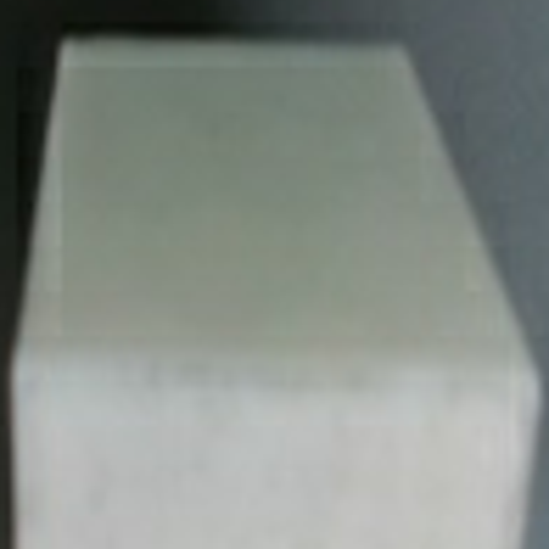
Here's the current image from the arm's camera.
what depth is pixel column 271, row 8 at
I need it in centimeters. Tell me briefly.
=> Pixel column 271, row 8 is at a depth of 10.4 cm.
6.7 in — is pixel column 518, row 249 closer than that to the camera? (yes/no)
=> yes
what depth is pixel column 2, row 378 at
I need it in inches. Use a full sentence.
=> Pixel column 2, row 378 appears at a camera distance of 4.3 in.
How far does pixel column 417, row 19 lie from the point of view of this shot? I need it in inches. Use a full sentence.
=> Relative to the camera, pixel column 417, row 19 sits at a depth of 4.2 in.
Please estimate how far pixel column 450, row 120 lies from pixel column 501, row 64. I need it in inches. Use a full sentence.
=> A straight line from pixel column 450, row 120 to pixel column 501, row 64 would be 0.3 in long.
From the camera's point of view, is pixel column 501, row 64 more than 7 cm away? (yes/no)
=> yes
